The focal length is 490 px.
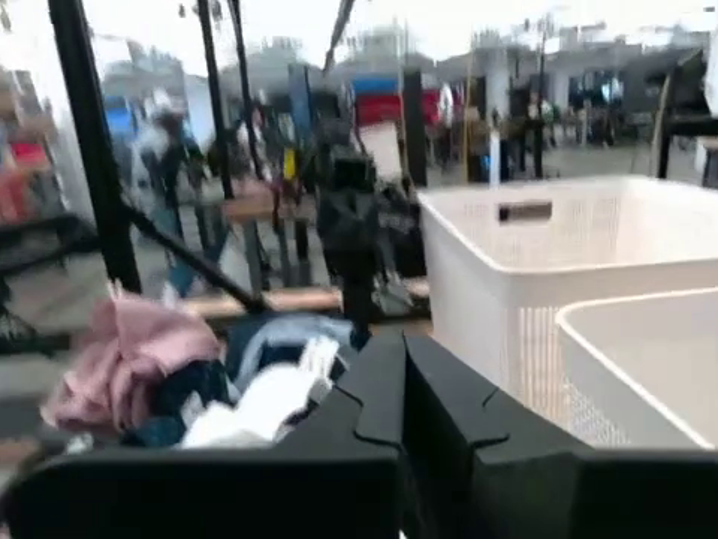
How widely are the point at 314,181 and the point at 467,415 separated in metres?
0.584

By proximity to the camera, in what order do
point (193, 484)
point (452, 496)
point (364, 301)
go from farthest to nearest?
point (364, 301), point (452, 496), point (193, 484)

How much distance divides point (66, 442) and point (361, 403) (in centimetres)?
57.9

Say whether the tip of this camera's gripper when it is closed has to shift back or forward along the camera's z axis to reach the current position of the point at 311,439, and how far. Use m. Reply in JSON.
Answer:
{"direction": "back", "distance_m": 0.049}

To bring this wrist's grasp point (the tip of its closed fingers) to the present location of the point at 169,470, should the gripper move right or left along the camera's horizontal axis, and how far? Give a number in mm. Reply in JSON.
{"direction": "left", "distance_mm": 24}

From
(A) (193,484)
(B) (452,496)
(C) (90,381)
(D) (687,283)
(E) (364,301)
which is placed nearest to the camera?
(A) (193,484)

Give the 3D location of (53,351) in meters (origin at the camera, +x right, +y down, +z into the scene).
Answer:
(-0.481, 0.128, 0.757)

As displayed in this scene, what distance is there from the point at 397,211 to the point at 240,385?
0.280 meters

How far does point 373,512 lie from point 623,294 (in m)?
0.328

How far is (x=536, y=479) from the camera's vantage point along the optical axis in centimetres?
4.4

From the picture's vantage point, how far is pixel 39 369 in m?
0.708

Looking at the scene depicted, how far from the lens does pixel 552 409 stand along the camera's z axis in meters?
0.351

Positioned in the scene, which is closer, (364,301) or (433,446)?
(433,446)

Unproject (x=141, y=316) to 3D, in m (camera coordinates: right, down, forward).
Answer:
(-0.265, 0.057, 0.591)

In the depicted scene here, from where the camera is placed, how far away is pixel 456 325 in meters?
0.510

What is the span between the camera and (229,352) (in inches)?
21.31

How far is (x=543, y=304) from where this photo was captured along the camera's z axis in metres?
0.322

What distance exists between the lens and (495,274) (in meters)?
0.339

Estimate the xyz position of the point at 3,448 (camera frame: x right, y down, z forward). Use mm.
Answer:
(-398, 200, 537)

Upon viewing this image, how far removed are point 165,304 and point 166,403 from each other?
167 mm

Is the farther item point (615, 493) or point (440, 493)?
point (440, 493)

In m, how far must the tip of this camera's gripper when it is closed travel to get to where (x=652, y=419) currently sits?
0.129

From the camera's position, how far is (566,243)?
677 millimetres

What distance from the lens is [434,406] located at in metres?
0.074

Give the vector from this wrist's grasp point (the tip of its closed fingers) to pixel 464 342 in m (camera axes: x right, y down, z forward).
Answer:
(0.093, 0.052, 0.370)

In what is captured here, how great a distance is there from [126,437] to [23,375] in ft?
1.179
